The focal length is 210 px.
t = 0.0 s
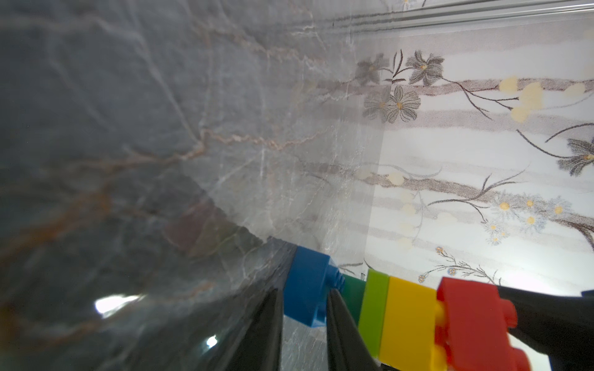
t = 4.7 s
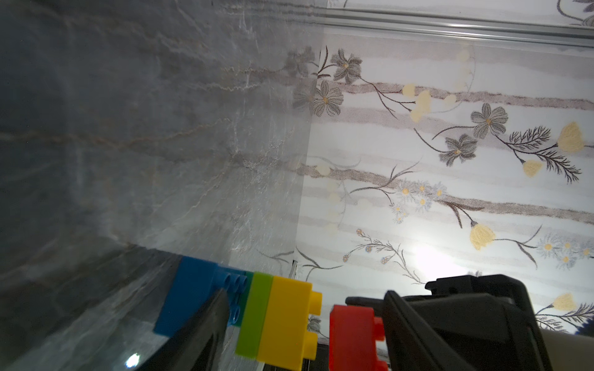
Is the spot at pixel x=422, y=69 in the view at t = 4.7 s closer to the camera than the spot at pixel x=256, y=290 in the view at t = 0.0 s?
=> No.
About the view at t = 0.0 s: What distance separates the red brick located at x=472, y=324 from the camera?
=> Around 0.084 m.
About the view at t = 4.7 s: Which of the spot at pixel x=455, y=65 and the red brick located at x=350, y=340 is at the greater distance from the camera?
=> The spot at pixel x=455, y=65.
